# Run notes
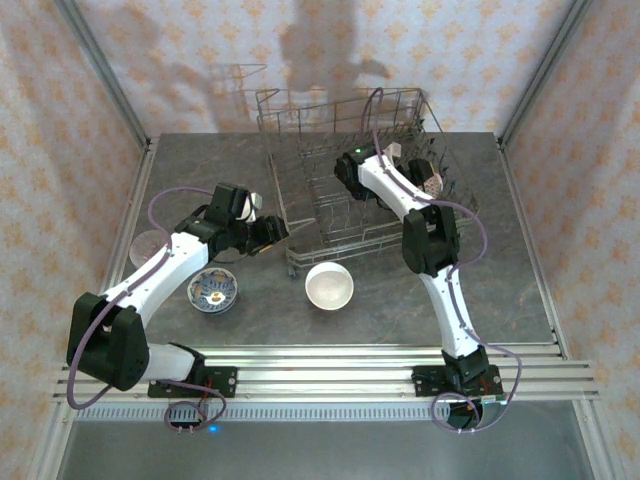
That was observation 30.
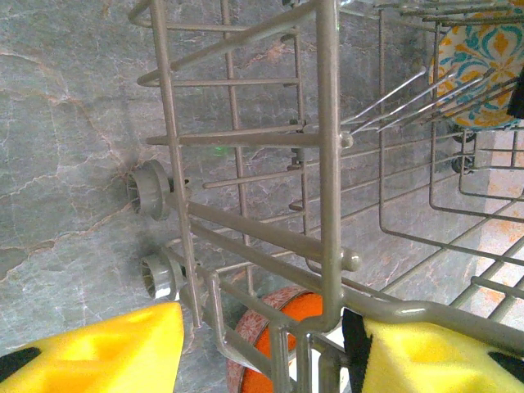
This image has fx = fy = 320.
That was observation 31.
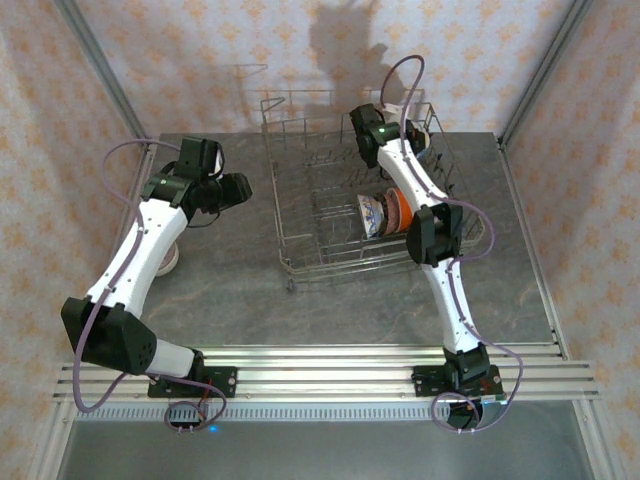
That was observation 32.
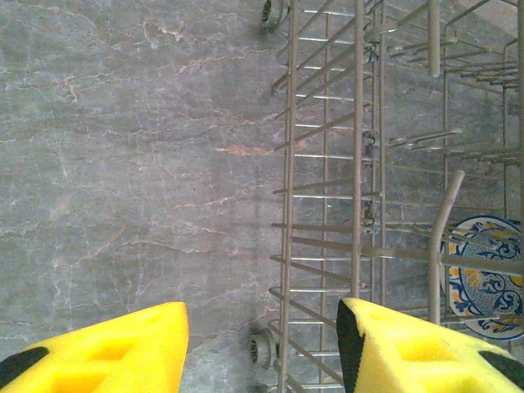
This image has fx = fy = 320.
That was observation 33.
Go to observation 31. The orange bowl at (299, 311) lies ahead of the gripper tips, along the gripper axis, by 0.09 m.
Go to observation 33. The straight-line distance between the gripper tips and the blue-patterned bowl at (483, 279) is 0.37 m.
